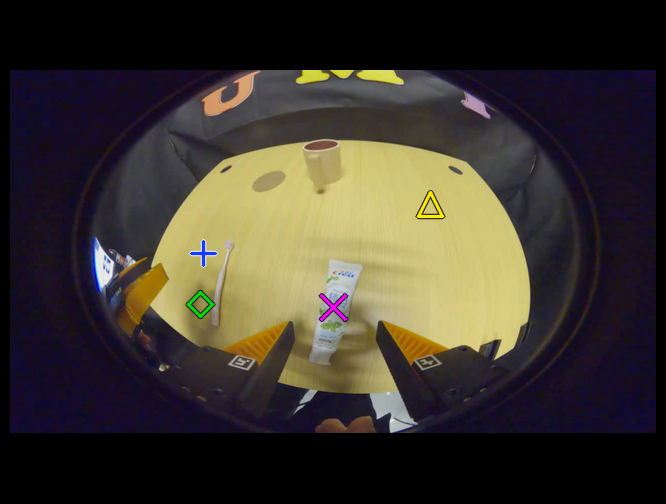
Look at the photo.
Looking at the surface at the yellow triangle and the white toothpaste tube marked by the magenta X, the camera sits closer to the white toothpaste tube marked by the magenta X.
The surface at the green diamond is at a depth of nine inches.
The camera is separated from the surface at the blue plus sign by eleven inches.
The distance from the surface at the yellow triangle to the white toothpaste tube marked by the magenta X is eleven inches.
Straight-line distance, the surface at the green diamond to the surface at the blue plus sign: five inches.
